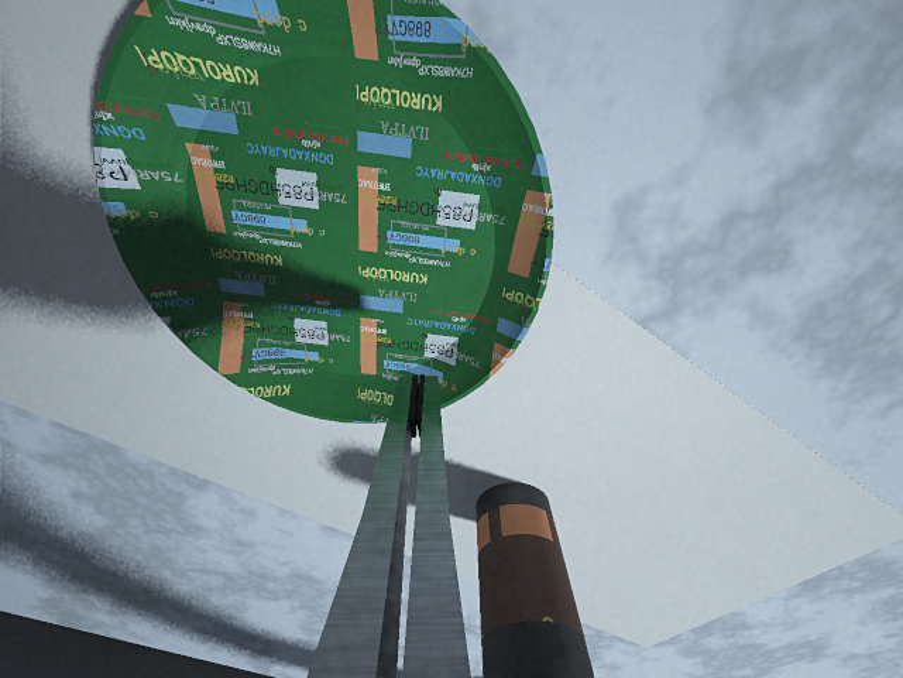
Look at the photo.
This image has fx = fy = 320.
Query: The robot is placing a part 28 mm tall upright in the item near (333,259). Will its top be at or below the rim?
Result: no
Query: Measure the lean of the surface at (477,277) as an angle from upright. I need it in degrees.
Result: 90 deg
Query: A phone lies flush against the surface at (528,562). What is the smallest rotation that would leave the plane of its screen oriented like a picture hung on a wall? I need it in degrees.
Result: 0 deg
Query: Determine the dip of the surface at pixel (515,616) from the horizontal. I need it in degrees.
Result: 89 deg
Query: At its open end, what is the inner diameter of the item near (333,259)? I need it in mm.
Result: 164 mm
